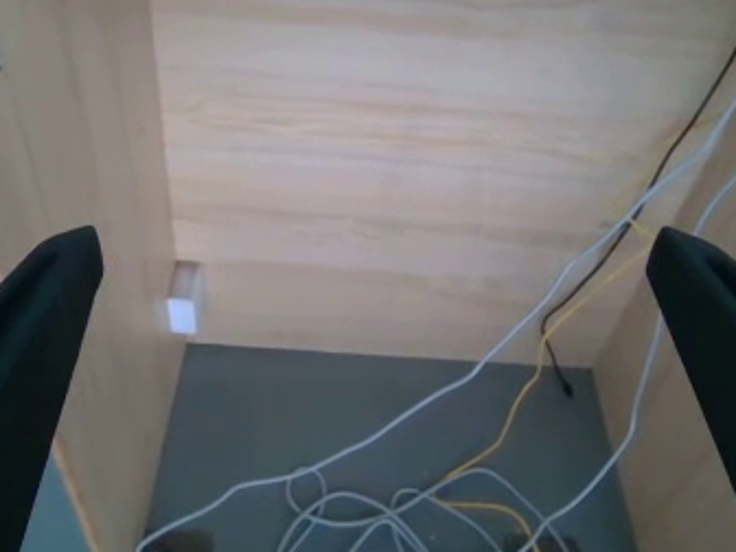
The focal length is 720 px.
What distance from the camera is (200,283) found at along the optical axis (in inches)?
47.31

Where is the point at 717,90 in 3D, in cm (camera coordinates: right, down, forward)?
(44.0, -23.3, 97.8)

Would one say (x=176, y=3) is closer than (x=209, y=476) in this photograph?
Yes

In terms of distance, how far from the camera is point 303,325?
131.3cm

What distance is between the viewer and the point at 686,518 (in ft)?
3.54

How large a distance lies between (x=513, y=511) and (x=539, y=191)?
511 millimetres

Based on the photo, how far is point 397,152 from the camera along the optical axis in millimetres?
1049

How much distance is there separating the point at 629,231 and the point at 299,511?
667 millimetres

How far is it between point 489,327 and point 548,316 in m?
0.10

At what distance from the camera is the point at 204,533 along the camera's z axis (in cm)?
113.3

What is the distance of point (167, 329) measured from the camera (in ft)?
3.81

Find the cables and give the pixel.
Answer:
[439, 507]

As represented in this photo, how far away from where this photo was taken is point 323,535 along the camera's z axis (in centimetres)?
115.3

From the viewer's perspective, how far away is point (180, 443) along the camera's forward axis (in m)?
1.22

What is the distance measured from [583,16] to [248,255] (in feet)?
1.95

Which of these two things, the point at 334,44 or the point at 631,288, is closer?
the point at 334,44

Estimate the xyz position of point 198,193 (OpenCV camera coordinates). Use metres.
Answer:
(-0.251, -0.117, 1.091)

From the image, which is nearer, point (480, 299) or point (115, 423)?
point (115, 423)
